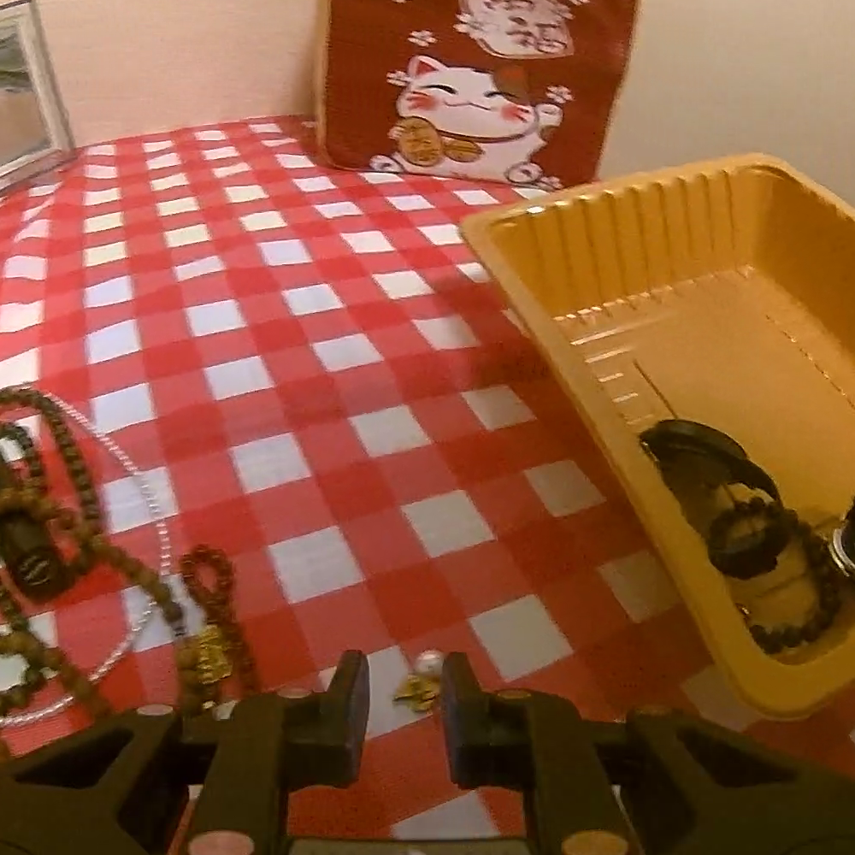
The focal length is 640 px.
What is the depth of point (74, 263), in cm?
35.1
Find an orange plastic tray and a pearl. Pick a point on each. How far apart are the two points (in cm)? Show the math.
Orange plastic tray: pixel (726, 251), depth ≈ 33.1 cm
Pearl: pixel (422, 683), depth ≈ 19.9 cm
Difference in the image plane ≈ 28.4 cm
Depth difference = 33.1 - 19.9 = 13.2 cm
Total distance = √(difference in the image plane² + depth difference²) = √(28.4² + 13.2²) = 31.3 cm
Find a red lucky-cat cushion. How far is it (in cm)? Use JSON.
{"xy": [478, 63], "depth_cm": 40.4}
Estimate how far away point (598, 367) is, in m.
0.313
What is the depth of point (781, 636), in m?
0.204
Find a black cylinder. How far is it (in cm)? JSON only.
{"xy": [37, 557], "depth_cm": 18.9}
